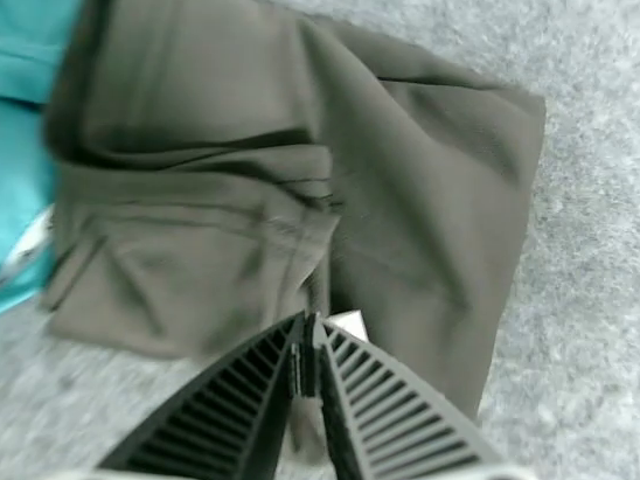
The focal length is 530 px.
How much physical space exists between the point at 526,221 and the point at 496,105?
48 millimetres

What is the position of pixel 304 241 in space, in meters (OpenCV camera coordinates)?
(-0.006, 0.000, 0.200)

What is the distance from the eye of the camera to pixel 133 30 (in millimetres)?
188

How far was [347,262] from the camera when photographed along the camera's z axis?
0.675 feet

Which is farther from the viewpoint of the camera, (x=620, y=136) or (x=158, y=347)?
(x=620, y=136)

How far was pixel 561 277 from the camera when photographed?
0.709 ft

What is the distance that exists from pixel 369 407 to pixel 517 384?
14.5cm

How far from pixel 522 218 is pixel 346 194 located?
0.074 metres

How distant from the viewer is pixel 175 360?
20.2 cm

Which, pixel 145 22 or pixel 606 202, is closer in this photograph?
pixel 145 22

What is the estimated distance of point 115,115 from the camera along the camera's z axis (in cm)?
19.2

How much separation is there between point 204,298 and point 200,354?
0.021m

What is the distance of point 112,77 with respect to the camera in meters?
0.189

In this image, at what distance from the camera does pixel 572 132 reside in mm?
218

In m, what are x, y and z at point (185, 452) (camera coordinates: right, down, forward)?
(-0.021, 0.034, 0.084)

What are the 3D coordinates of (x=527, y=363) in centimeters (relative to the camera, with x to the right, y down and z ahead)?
(8.5, 5.1, 21.5)

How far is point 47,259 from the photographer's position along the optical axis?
0.638 ft

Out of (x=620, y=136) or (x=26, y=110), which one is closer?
(x=26, y=110)

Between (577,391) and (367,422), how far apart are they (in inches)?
6.45

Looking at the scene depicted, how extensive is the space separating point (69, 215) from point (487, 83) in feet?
0.557

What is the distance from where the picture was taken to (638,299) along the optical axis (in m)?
0.218
